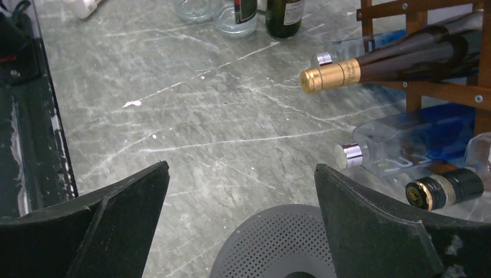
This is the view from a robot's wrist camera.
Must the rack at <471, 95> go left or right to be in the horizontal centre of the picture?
left
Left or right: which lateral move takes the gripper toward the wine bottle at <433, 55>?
right
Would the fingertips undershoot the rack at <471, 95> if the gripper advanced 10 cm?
yes
